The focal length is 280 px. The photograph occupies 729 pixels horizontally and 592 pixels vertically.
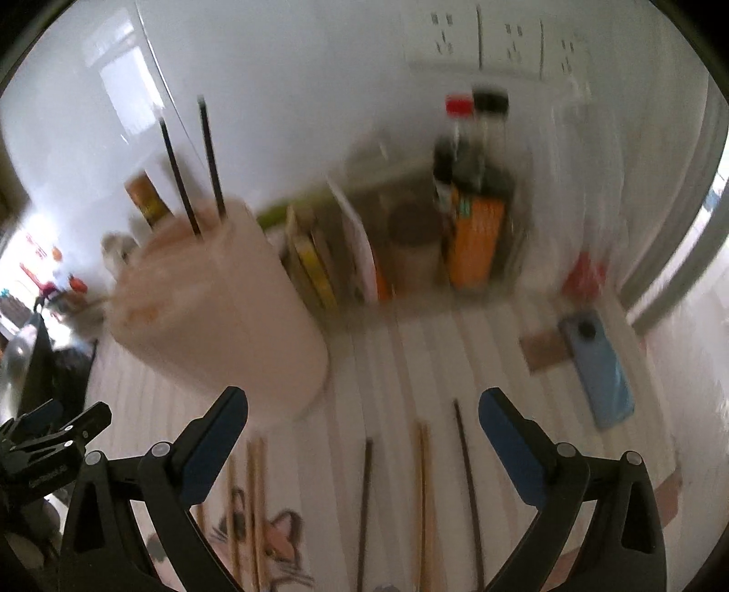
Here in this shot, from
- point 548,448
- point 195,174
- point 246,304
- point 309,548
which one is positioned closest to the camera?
point 548,448

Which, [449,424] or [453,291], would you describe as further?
[453,291]

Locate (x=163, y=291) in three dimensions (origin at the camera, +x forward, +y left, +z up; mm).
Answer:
(145, 127, 11)

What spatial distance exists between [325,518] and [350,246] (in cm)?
27.2

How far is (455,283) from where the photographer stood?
0.993ft

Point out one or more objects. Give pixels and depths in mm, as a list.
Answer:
- striped cat mat [410,354]: 308 mm
- blue phone [601,369]: 246 mm
- holder [219,296]: 147 mm

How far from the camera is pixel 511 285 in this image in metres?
0.296

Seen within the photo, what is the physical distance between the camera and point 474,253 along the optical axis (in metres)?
0.261

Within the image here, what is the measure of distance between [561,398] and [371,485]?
0.225 meters

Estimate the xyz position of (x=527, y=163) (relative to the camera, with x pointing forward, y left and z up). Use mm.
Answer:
(202, -150, 135)

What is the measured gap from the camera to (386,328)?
1.079 feet

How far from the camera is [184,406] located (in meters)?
0.305

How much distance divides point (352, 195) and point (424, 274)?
121 mm

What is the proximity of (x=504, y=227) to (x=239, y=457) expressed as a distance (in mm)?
370

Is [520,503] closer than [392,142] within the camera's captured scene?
Yes

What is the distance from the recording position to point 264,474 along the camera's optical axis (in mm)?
250

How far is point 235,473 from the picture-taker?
0.252 meters

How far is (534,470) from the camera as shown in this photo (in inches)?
2.33
